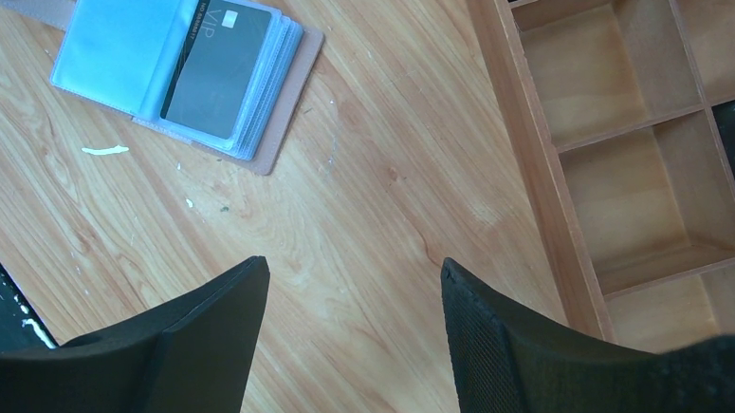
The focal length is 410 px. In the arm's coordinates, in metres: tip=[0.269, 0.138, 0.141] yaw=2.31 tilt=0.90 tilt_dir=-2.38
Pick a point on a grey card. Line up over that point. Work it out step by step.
Grey card: pixel (220, 50)
Going straight down, the gripper lands at: (362, 247)
Gap right in the image: about -0.090 m
Gap up in the image: about 0.125 m
Image right, in the arm's axes = (cos(yaw), sin(yaw)) = (cos(2.31), sin(2.31)) = (-0.674, 0.739)
Image up, in the arm's axes = (-sin(yaw), cos(yaw)) = (-0.739, -0.674)
Move = gap right * image right + gap up * image up = -0.090 * (-0.674, 0.739) + 0.125 * (-0.739, -0.674) = (-0.032, -0.151) m
New position = tip + move = (0.269, 0.138) + (-0.032, -0.151) = (0.237, -0.013) m
Length of the move = sqrt((-0.032)^2 + (-0.151)^2) = 0.154 m
Lined up to begin with (within 0.02 m)? 0.154 >= 0.02, so no
